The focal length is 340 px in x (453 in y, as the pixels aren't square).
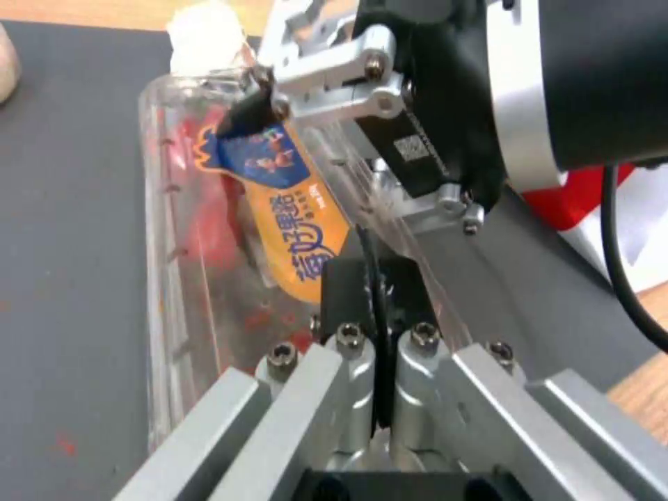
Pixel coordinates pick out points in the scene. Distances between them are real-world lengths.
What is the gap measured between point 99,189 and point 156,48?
0.564 ft

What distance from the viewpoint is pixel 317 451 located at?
2.94 inches

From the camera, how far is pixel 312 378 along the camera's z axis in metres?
0.080

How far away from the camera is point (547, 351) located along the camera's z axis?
0.172m

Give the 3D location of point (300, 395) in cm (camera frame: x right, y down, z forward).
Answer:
(-0.7, 2.4, 7.5)

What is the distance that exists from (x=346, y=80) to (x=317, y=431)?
0.080 meters

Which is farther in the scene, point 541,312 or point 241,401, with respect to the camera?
point 541,312

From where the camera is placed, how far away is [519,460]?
65mm

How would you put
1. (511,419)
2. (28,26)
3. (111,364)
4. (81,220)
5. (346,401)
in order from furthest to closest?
(28,26) → (81,220) → (111,364) → (346,401) → (511,419)

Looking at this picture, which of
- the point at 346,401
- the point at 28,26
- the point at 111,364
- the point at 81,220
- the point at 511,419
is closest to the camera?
the point at 511,419

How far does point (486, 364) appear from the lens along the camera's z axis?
0.080m

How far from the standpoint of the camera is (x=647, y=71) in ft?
0.235

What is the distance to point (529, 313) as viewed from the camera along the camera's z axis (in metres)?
0.186

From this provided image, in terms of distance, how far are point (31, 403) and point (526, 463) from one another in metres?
0.152

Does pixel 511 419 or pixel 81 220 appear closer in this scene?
pixel 511 419

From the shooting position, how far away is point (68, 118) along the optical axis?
22.3cm

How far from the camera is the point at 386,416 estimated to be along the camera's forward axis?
0.104 meters

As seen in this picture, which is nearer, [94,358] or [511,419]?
[511,419]

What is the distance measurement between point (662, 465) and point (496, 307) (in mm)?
122

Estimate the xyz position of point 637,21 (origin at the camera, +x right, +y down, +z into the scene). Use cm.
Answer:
(6.5, -3.7, 7.2)

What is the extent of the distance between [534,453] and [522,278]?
16.5 cm

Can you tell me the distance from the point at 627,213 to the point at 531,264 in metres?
0.055

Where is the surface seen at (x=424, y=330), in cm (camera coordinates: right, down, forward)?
(2.7, 1.7, 9.7)
